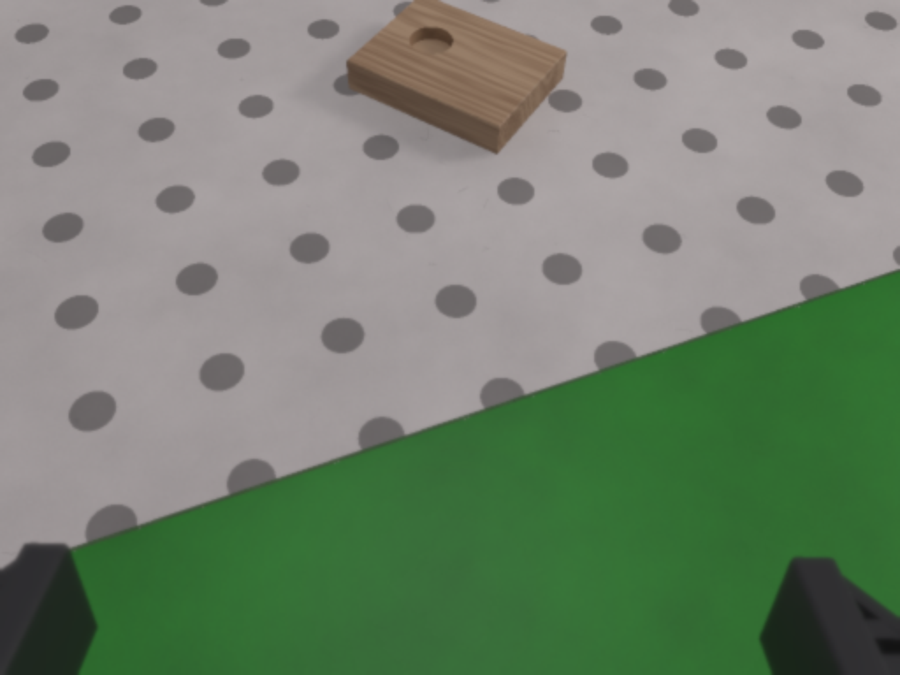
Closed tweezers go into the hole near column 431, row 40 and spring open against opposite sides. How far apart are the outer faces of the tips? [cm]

2

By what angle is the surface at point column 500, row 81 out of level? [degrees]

0

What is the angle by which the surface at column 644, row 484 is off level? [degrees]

0

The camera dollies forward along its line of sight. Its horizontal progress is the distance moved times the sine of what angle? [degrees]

34

